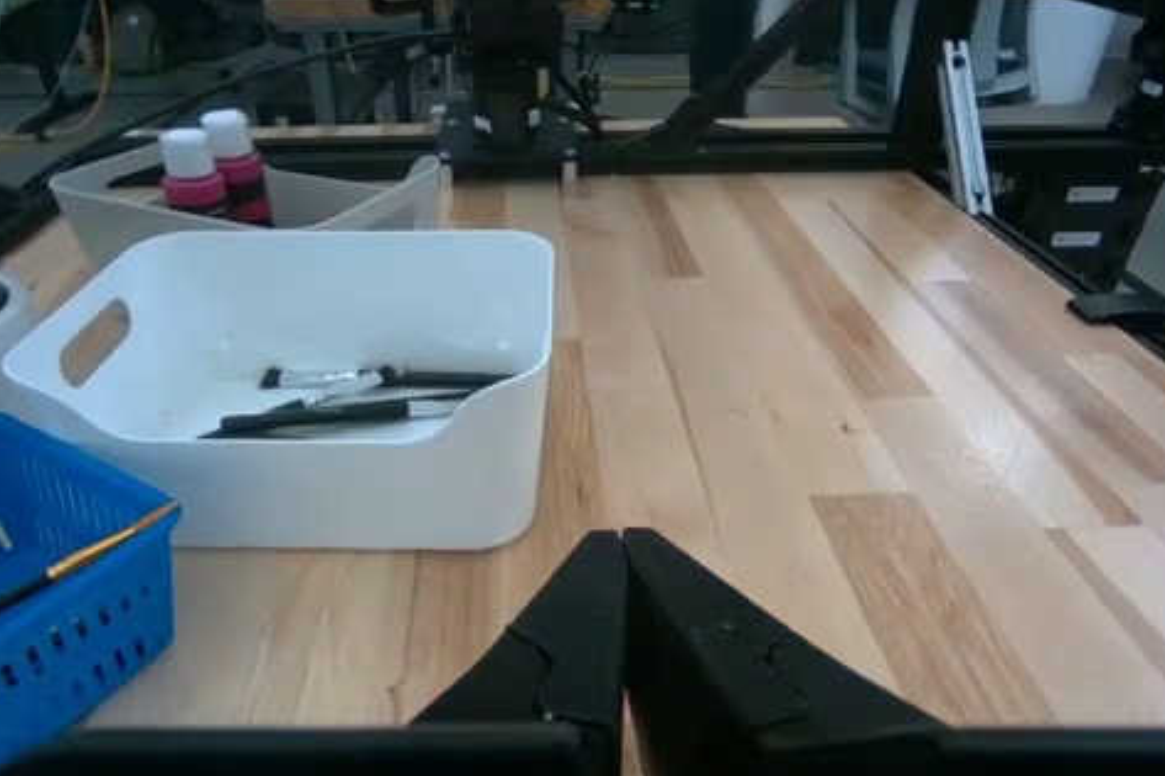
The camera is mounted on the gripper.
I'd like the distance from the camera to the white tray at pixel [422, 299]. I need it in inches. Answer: around 15.4 in
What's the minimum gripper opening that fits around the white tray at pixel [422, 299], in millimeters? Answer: around 180 mm
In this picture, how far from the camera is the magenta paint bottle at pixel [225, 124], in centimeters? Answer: around 47.2 cm
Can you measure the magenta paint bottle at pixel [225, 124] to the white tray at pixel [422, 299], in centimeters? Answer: around 19.4 cm
